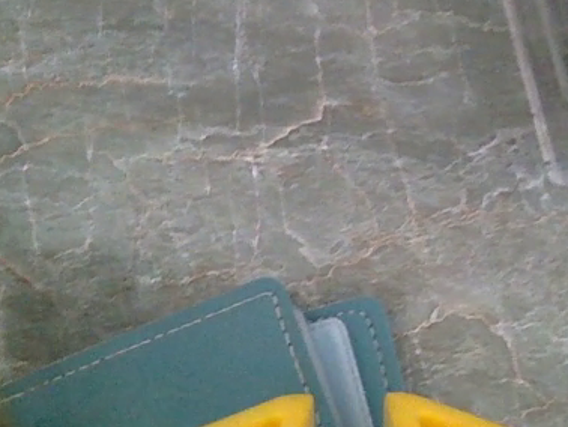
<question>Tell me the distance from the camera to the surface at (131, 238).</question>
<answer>Approx. 0.150 meters</answer>
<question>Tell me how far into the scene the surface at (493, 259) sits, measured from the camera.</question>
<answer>Approx. 0.140 meters</answer>
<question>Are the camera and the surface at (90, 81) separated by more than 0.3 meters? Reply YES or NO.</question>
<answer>NO</answer>
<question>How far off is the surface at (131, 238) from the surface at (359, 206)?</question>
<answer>Approx. 0.057 meters</answer>
